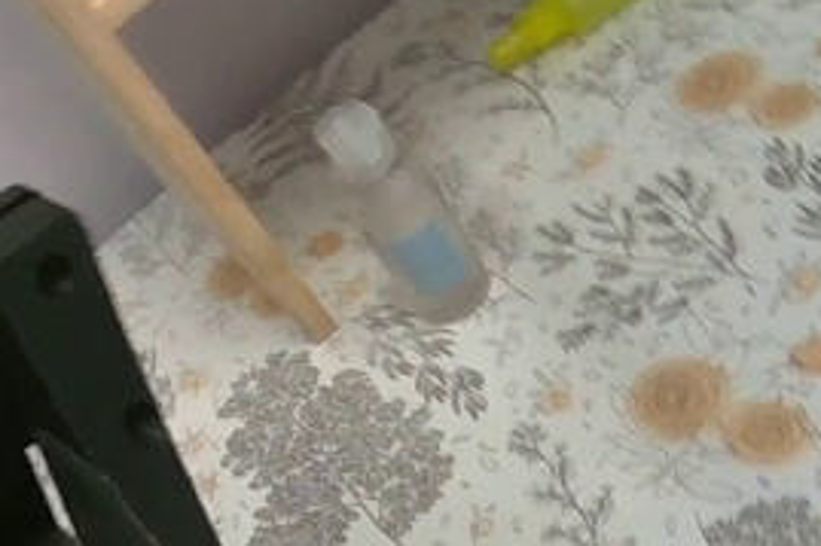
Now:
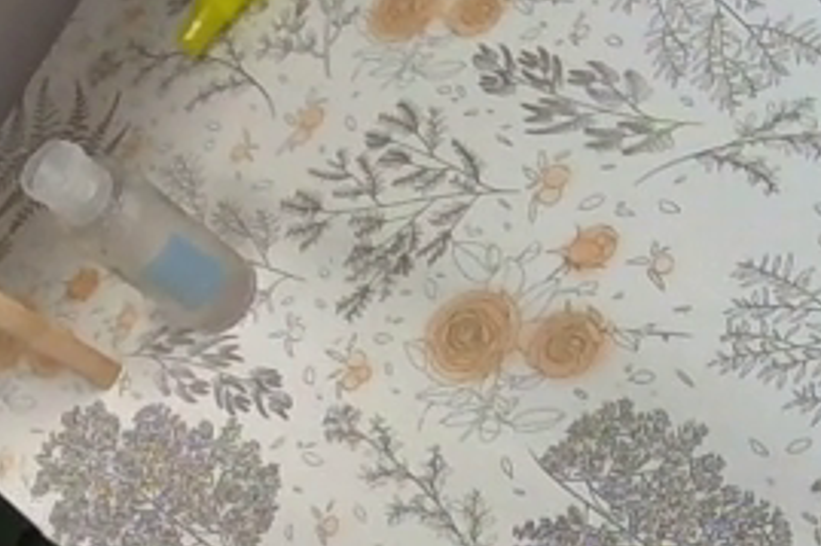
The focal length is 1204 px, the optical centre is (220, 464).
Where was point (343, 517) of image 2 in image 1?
[500, 522]
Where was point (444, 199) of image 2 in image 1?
[692, 268]
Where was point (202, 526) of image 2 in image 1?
[366, 490]
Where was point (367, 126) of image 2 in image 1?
[642, 181]
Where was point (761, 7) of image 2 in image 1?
out of view
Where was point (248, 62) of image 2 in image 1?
[548, 91]
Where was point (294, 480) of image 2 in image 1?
[465, 476]
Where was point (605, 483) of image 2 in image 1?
out of view
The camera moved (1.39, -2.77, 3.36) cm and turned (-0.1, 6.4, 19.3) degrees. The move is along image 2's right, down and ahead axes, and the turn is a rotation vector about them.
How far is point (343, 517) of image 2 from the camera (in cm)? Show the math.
Same point in image 1: (500, 522)
Lens distortion: small
Without the rotation = (500, 522) rotated by (0.1, -6.4, -19.3) degrees = (367, 447)
Shift in y = 447 - 517 = -70 px
Pixels from centre = 447 - 464 = -17 px
Depth = (focal length * move down - pixels from centre * move ahead) / shift = (1204 * (-2.77) - (-17) * 3.36) / (-70) = (-3335.08 - (-57.12)) / (-70) = -3277.96 / (-70) = 46.8 cm
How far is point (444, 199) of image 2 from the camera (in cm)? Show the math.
Same point in image 1: (692, 268)
Lens distortion: small
Without the rotation = (692, 268) rotated by (0.1, -6.4, -19.3) degrees = (458, 154)
Shift in y = 154 - 199 = -45 px
Pixels from centre = 154 - 464 = -310 px
Depth = (focal length * move down - pixels from centre * move ahead) / shift = (1204 * (-2.77) - (-310) * 3.36) / (-45) = (-3335.08 - (-1041.6)) / (-45) = -2293.48 / (-45) = 51.0 cm
